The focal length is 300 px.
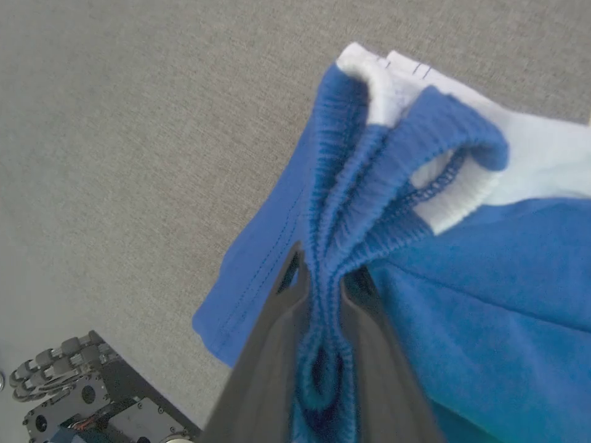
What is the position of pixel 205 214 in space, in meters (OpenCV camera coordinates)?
(-0.048, -0.004, 0.169)

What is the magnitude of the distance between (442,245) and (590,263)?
0.056 meters

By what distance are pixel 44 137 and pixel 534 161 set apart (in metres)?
0.292

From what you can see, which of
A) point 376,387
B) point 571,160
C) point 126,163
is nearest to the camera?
point 376,387

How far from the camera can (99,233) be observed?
0.650ft

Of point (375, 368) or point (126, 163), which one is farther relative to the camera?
point (126, 163)

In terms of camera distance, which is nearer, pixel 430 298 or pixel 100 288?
pixel 430 298

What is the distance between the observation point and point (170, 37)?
0.608ft

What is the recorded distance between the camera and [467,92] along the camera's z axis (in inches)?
5.07

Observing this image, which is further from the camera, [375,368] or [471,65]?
[471,65]

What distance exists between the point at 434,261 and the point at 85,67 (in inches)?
9.72

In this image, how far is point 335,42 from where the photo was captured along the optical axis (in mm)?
152

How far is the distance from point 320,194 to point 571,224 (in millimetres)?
103

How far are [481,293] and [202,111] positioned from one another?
0.166 meters

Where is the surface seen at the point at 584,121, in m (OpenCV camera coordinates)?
(0.121, -0.042, 0.117)

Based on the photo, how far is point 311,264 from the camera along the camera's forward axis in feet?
0.293

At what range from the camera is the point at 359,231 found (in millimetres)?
88

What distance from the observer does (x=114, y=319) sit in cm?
19.7

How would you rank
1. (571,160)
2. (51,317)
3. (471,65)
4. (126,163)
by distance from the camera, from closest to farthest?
(571,160) < (471,65) < (126,163) < (51,317)

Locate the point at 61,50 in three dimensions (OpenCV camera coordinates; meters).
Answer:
(-0.166, -0.121, 0.218)

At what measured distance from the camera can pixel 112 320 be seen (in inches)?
7.79

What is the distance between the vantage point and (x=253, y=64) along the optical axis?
0.165 meters

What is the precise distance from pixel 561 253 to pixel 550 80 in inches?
2.94
